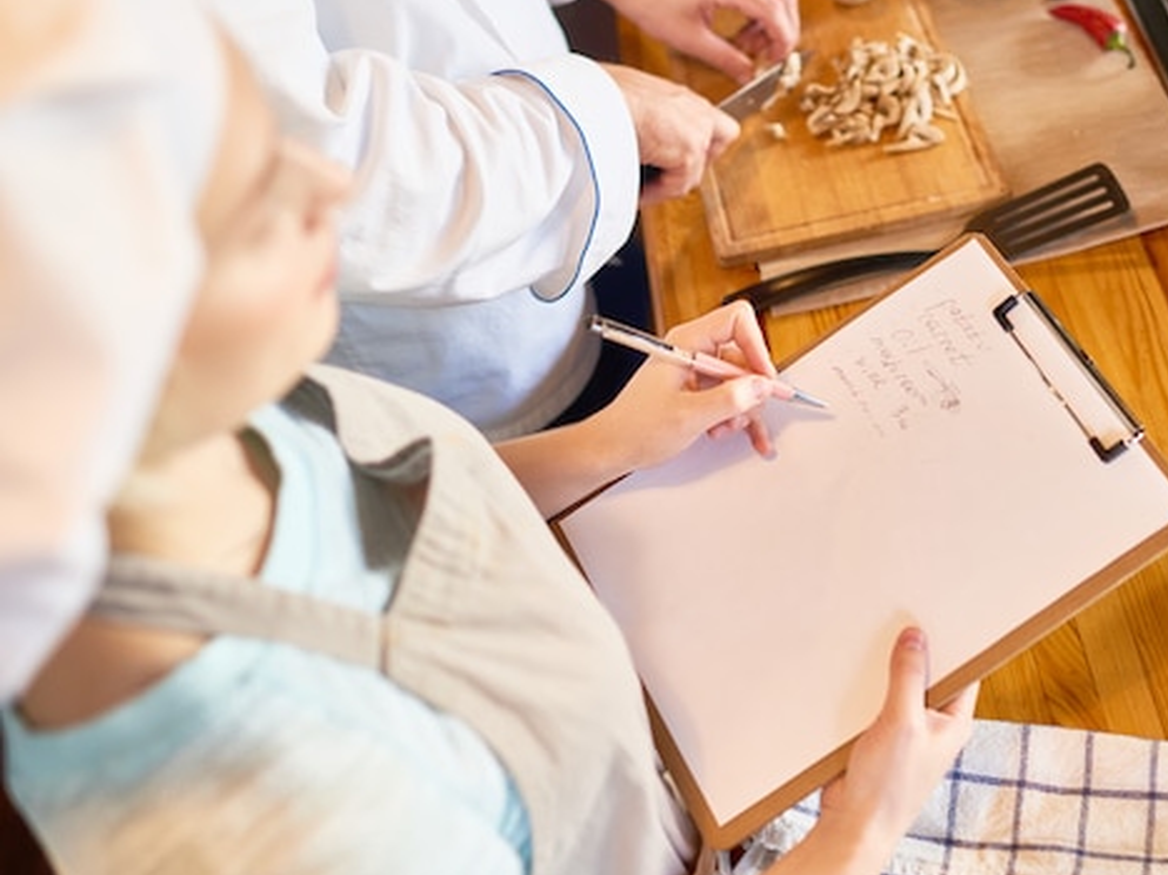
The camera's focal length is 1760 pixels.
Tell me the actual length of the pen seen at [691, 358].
13.5 cm
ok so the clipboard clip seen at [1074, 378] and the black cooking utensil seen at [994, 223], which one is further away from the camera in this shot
The black cooking utensil
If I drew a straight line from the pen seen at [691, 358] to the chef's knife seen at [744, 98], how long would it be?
30.6 cm
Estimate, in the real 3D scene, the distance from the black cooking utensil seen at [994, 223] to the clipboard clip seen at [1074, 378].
20.9 cm
